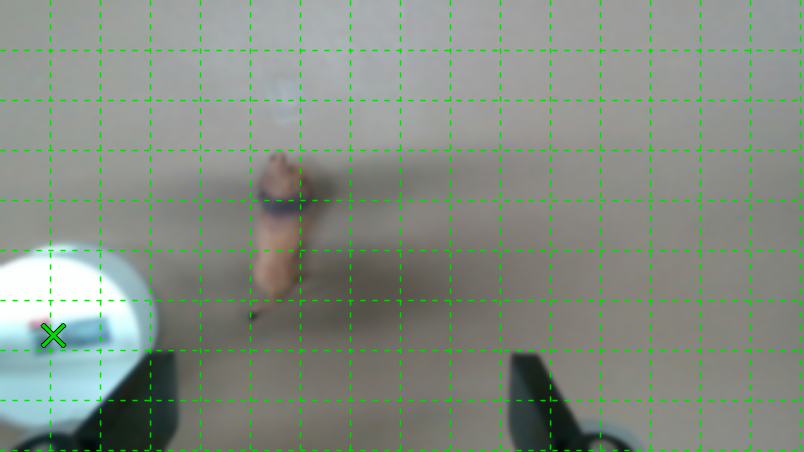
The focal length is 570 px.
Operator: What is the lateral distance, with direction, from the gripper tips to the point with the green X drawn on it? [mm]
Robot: Left by 209 millimeters.
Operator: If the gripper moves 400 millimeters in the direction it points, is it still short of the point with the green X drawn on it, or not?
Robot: No.
